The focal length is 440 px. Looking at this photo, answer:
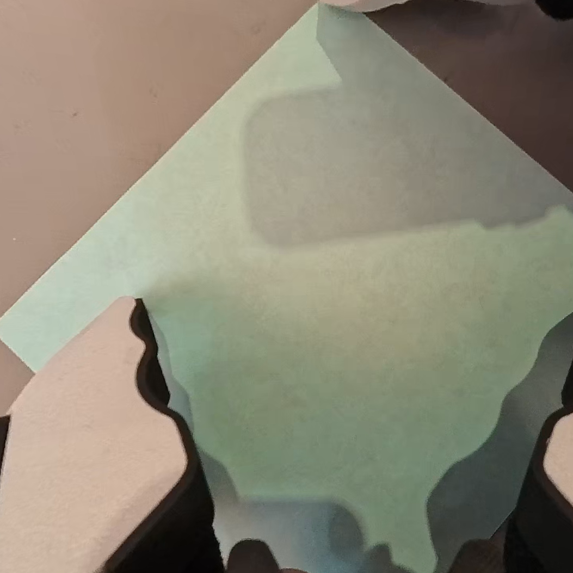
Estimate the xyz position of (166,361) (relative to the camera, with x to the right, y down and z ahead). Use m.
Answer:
(-0.034, 0.024, 0.143)

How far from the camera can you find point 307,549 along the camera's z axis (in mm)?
125

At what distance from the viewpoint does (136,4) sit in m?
0.164

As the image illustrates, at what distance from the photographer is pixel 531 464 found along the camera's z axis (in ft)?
0.206

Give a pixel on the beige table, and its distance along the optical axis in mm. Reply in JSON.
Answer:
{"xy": [17, 18], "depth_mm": 171}

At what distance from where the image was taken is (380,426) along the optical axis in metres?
0.126

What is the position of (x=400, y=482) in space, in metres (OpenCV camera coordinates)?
(0.035, 0.059, 0.122)

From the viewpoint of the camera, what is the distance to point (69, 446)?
8.1cm

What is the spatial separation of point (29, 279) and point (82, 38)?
8.1 cm

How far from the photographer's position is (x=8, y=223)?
0.160m

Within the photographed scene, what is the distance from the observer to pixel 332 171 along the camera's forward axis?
0.142 m

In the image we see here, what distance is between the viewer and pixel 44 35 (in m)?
0.168
